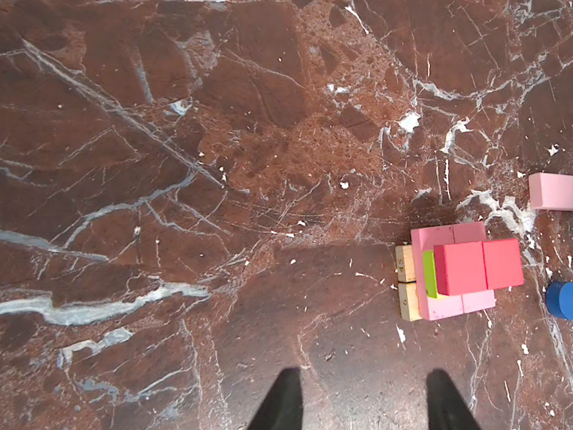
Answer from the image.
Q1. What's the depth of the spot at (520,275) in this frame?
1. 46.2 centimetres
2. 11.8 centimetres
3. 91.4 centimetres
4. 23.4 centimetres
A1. 4

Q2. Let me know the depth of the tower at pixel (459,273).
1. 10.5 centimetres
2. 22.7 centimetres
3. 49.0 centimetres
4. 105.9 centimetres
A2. 2

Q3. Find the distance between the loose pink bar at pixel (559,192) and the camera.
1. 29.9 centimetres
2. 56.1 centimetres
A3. 1

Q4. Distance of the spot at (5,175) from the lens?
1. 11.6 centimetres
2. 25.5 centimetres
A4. 2

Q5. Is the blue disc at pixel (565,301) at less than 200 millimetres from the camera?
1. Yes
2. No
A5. 2

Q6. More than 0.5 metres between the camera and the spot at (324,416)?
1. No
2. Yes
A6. 1

